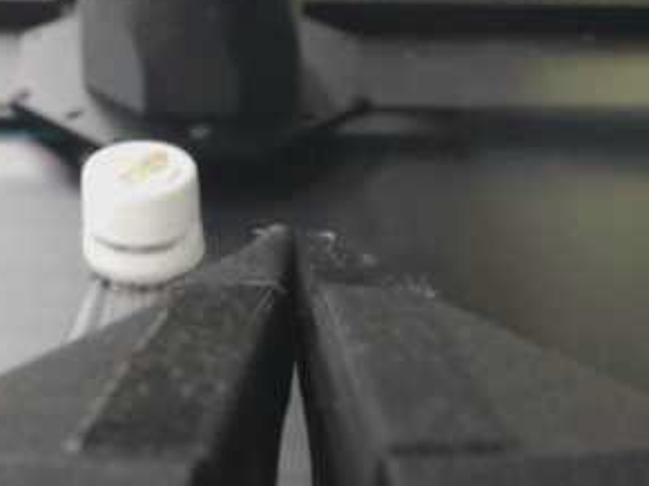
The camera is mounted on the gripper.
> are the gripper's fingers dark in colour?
yes, both fingers are dark grey or black.
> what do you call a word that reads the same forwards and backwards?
it's called a palindrome.
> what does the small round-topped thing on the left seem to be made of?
it looks like it's made of plastic.
> Between the cap near (x=139, y=208) and point (x=400, y=366), what's the distance?
28.2 centimetres.
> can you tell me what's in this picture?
a blurry close-up shows two dark gripper fingers pointing forward, with a small white cap-like object to the left and a dark, chunky base on a dark surface behind.
> If you measured straight from point (x=99, y=455) to point (x=248, y=324) with a ruler, what would you get?
3.2 centimetres.
> Tell me the distance between point (x=411, y=413) and point (x=246, y=308).
3.0 centimetres.
